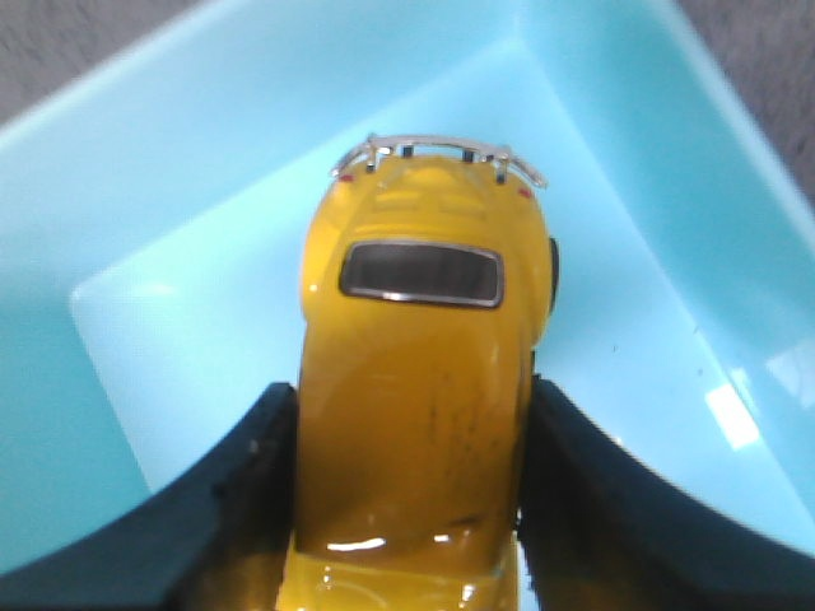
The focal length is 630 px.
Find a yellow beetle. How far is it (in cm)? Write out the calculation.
Location: (431, 261)
Endpoints: (302, 369), (530, 385)
Span in the image = √((530 - 302)² + (385 - 369)²) = 229 px
Physical span ≈ 3.6 cm
Depth = focal length · physical span / span in the image = 630 · 3.6 / 229 = 9.9 cm
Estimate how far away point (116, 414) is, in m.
0.251
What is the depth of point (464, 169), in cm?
11.4
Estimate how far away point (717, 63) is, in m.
0.224
